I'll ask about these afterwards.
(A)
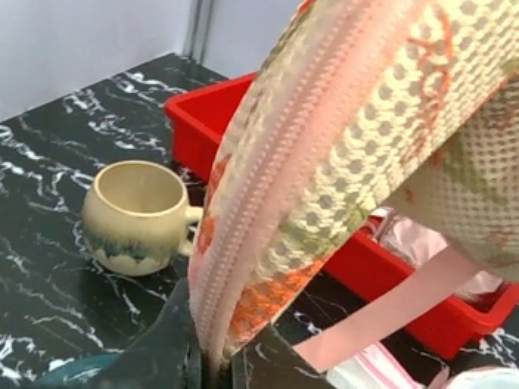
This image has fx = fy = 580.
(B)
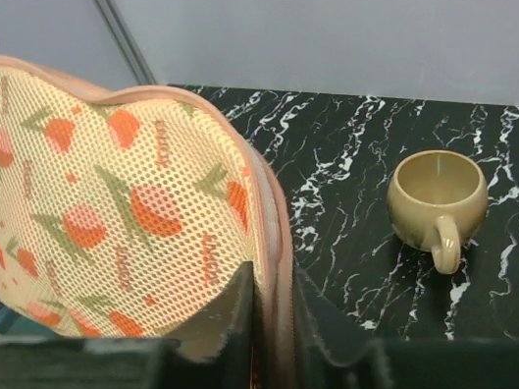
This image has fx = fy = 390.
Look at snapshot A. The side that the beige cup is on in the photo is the left.
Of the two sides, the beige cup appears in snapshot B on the right.
